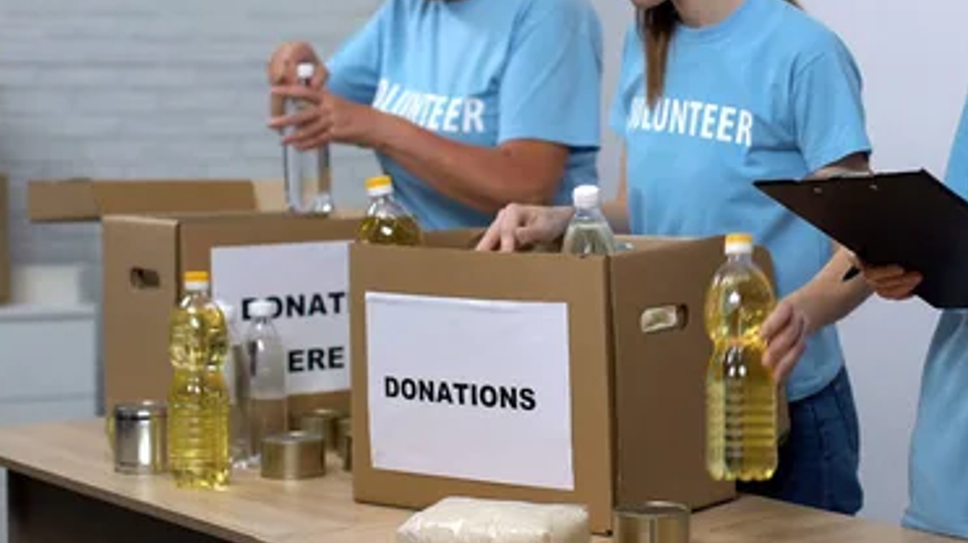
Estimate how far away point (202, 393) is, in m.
2.518
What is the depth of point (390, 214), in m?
2.561
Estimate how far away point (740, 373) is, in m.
2.174
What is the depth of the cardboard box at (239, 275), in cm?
275.6
